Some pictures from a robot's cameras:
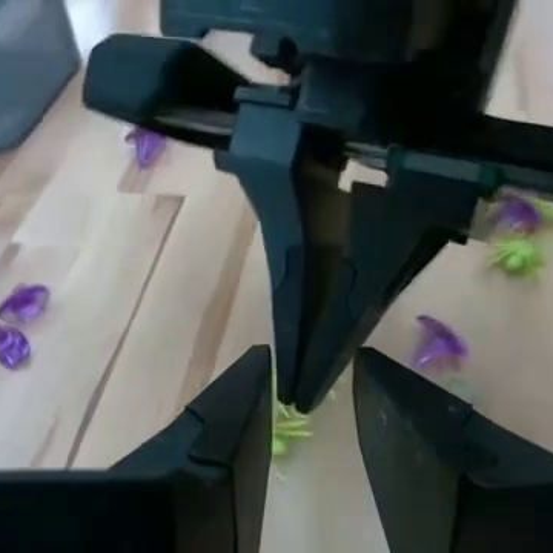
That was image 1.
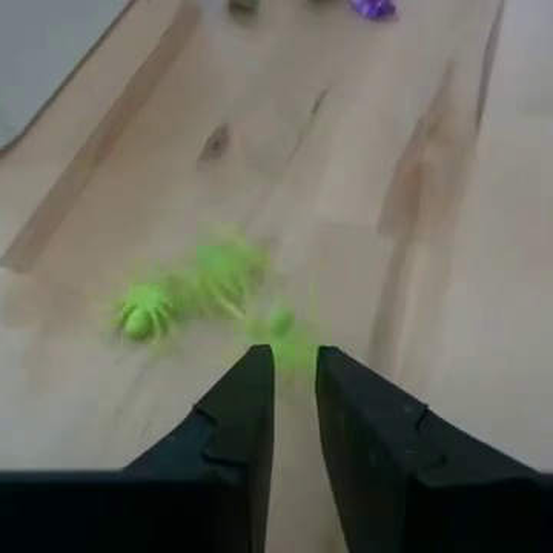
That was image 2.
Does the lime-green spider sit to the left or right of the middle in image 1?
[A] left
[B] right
B
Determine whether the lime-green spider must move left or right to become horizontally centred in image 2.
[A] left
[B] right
B
